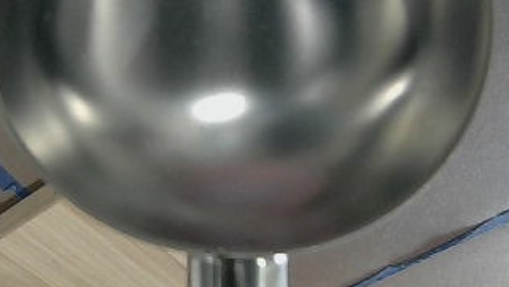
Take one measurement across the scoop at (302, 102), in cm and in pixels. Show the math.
True span ≈ 7.6 cm
Opposite edges: (0, 102), (477, 102)
Span in pixels = 477 - 0 = 477 px
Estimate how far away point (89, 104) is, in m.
0.10
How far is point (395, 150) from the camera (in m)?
0.11
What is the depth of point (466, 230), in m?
0.45
